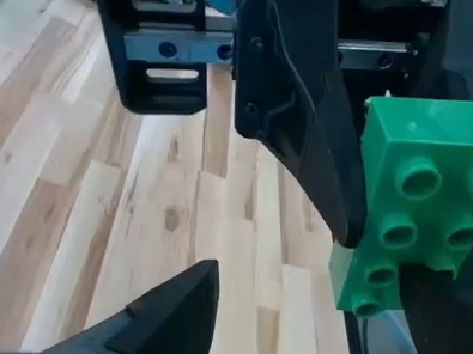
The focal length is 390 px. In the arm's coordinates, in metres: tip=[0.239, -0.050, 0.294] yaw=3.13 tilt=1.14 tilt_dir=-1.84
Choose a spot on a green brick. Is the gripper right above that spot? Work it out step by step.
Green brick: at (446, 148)
Spot straight below the gripper: (318, 280)
Error right in the picture ≈ 0.004 m
Error up in the picture ≈ 0.009 m
Picture right, in the arm's axes = (cos(yaw), sin(yaw)) = (cos(3.13), sin(3.13)) = (-1.000, 0.012)
Picture up, in the arm's axes = (-sin(yaw), cos(yaw)) = (-0.012, -1.000)
Move = error right × picture right + error up × picture up = 0.004 × (-1.000, 0.012) + 0.009 × (-0.012, -1.000) = (-0.004, -0.009) m
Target = tip + move = (0.239, -0.050) + (-0.004, -0.009) = (0.235, -0.059) m
Length of the move = √((-0.004)² + (-0.009)²) = 0.010 m
Lined up (within 0.02 m)? 0.010 < 0.02, so yes
